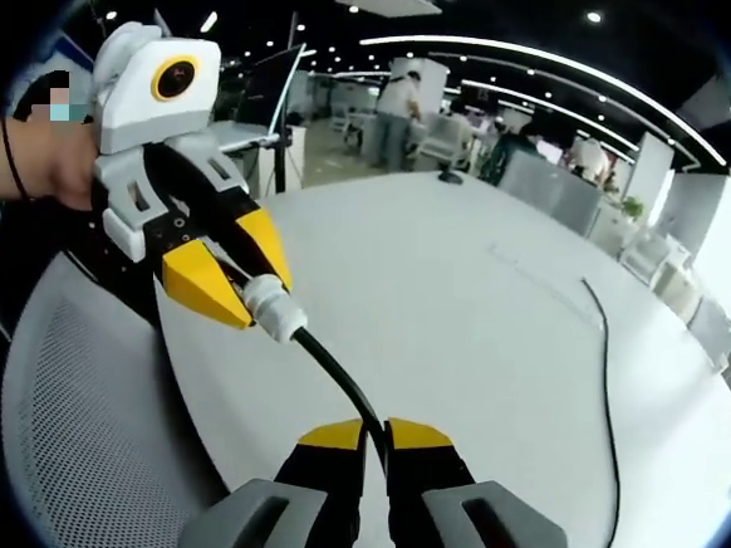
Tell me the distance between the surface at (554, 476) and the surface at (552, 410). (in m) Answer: approx 0.087 meters
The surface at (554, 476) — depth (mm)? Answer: About 159 millimeters from the camera.
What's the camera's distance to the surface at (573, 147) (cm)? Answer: 224.3 centimeters, roughly.
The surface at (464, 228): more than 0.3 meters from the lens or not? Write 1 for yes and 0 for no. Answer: 1
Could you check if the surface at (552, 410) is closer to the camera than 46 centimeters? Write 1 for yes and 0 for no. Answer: 1
